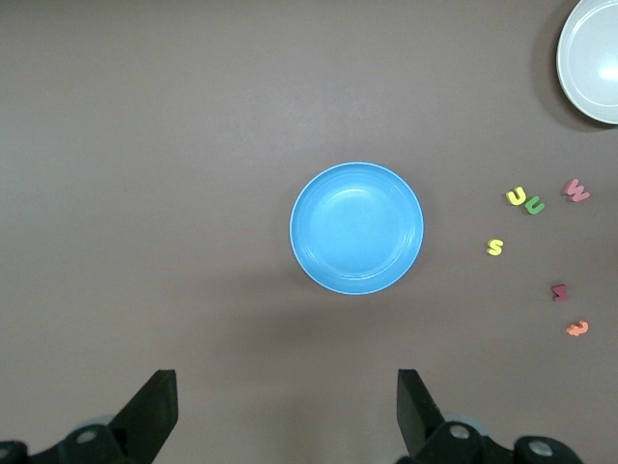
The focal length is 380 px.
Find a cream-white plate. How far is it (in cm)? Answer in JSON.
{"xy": [586, 57], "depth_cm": 52.6}
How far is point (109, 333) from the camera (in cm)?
60.4
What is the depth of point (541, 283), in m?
0.587
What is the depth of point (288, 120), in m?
0.554
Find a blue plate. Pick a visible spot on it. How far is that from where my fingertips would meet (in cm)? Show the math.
Where the fingertips would meet: at (288, 377), depth ≈ 16.4 cm
Blue plate: at (357, 215), depth ≈ 56.9 cm
Forward = object depth − fingertip depth = 56.9 − 16.4 = 40.5 cm
Right of the fingertips ≈ 8.0 cm
Down from the fingertips ≈ -9.4 cm
Total distance = √(forward² + right² + down²) = √(40.5² + 8.0² + (-9.4)²) = 42.3 cm
